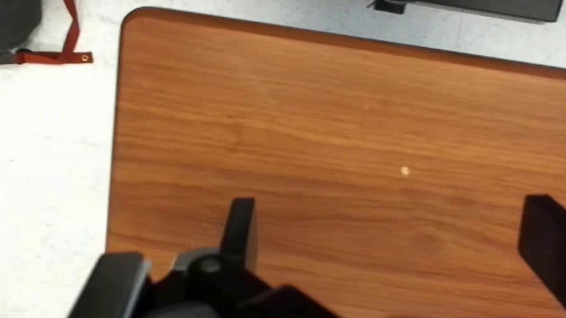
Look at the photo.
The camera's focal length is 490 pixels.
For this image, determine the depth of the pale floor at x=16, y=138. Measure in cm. 114.3 centimetres.
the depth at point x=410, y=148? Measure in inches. 12.4 inches.
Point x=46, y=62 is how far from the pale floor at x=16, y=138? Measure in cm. 19.4 centimetres.
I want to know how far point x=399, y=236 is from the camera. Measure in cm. 32.3 centimetres.
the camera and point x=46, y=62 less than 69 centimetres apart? Nope.
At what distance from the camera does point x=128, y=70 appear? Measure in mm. 319 millimetres.
